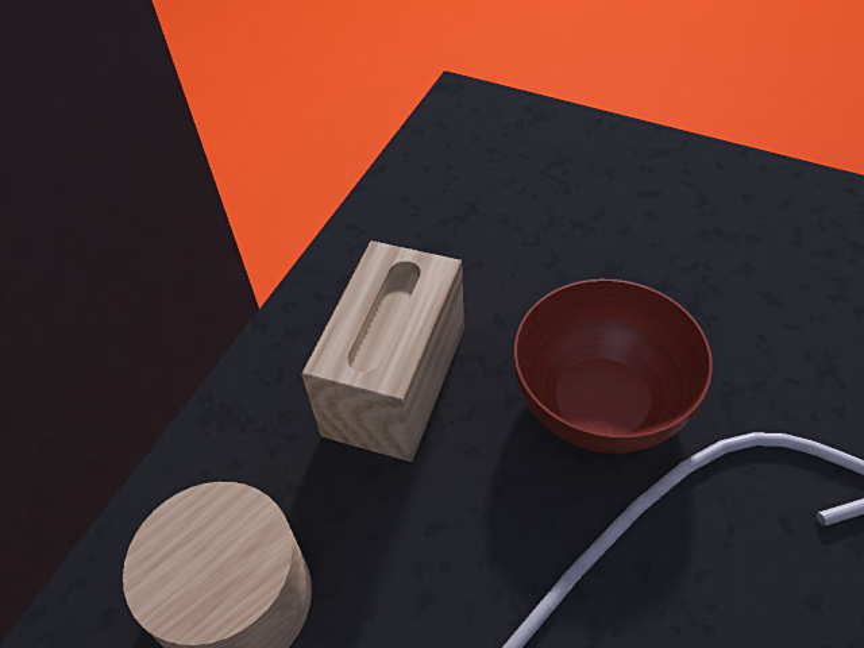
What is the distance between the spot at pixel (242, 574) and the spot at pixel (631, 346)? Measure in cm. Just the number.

20.2

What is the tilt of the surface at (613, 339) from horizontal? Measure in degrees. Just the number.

42

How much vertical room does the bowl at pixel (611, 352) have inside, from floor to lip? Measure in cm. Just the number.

3.4

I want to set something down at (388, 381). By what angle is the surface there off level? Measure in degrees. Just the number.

0

